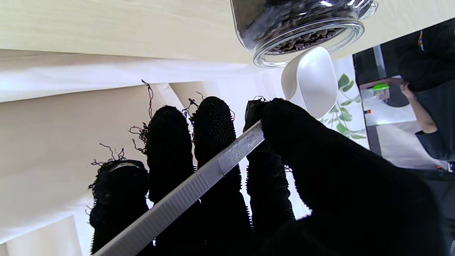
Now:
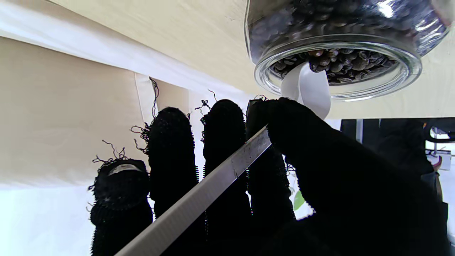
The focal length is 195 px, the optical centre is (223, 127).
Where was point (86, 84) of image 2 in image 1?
[124, 107]
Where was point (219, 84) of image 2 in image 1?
[224, 65]
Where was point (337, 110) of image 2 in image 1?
[341, 49]
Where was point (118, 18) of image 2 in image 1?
[128, 45]
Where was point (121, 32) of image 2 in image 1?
[132, 54]
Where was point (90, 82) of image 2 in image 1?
[127, 104]
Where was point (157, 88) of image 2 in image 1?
[176, 90]
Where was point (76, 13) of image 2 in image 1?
[95, 53]
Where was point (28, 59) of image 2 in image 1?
[80, 104]
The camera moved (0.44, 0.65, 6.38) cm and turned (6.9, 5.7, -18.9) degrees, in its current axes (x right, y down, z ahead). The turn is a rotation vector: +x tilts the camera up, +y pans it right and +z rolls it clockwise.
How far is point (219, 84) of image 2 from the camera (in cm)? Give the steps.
Match in image 1: (224, 65)
Lens distortion: small
Without the rotation = (224, 65) rotated by (-6.9, -5.7, 18.9) degrees = (221, 90)
Disparity in y = 90 - 84 = 6 px, too small to triangulate
Estimated depth ≈ 54.5 cm
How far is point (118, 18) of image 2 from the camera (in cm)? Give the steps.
Match in image 1: (128, 45)
Lens distortion: small
Without the rotation = (128, 45) rotated by (-6.9, -5.7, 18.9) degrees = (137, 39)
Disparity in y = 39 - 18 = 21 px
Pixels from centre = 39 - 127 = -88 px
Depth = (focal length × move down - pixels from centre × move ahead) / disparity = (195 × 0.65 - (-88) × 6.38) / 21 = (126.75 - (-561.44)) / 21 = 688.19 / 21 = 32.8 cm
